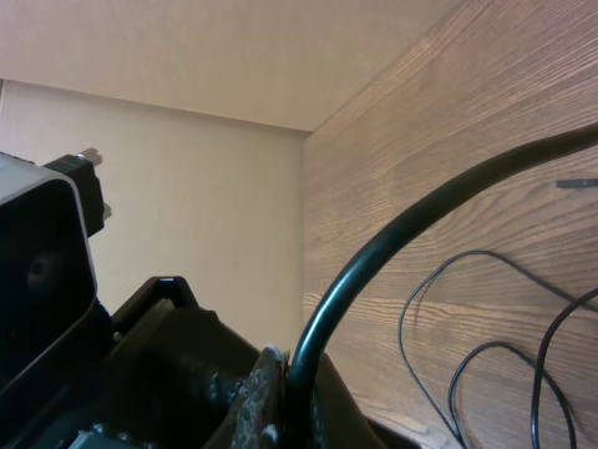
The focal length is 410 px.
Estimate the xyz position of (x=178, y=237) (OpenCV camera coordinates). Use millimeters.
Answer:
(-265, 29, 896)

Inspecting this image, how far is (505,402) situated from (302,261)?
61.2 centimetres

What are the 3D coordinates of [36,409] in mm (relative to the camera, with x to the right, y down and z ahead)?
(-67, 47, 103)

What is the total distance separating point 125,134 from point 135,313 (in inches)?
33.53

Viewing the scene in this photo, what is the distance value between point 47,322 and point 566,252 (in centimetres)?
40.0

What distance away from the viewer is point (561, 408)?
1.169 feet

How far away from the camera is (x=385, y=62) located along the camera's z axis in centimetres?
65.9

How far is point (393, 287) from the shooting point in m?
0.613

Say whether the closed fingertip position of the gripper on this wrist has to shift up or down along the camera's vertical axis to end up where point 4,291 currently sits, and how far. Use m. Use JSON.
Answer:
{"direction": "up", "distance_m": 0.020}

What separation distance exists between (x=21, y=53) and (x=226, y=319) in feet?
2.044

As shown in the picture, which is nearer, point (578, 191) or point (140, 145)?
point (578, 191)

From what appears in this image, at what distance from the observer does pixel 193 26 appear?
0.585m

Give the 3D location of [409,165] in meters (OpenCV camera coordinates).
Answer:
(0.163, -0.087, 0.592)

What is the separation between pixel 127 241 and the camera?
2.821 feet

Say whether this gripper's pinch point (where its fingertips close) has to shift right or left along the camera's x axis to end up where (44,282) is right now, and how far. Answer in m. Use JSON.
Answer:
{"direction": "left", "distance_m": 0.062}

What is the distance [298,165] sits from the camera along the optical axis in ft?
3.327

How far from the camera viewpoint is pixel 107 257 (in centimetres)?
84.5

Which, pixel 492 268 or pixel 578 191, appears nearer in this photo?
pixel 578 191

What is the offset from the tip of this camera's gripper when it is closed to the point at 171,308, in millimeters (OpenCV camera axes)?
(-43, -7, 37)

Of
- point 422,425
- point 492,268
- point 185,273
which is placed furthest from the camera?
point 185,273

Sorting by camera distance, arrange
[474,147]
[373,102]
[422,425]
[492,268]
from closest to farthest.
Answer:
1. [492,268]
2. [474,147]
3. [422,425]
4. [373,102]

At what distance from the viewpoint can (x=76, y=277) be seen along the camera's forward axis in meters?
0.105

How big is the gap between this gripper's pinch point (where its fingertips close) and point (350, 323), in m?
0.660

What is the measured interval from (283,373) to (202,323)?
53mm

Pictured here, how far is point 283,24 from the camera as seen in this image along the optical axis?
574 mm

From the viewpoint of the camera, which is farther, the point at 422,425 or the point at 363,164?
the point at 363,164

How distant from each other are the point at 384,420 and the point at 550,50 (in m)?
0.537
